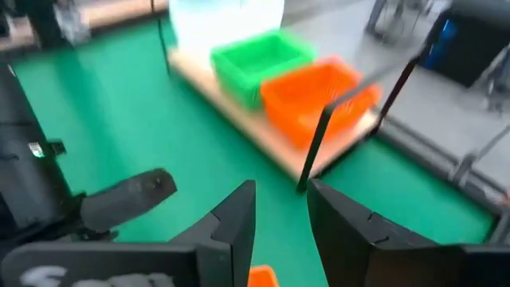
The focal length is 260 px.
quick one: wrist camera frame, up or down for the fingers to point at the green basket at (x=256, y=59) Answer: up
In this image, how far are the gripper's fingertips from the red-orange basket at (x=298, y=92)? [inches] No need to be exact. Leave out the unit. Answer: 14
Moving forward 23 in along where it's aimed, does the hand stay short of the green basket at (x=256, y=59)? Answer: no
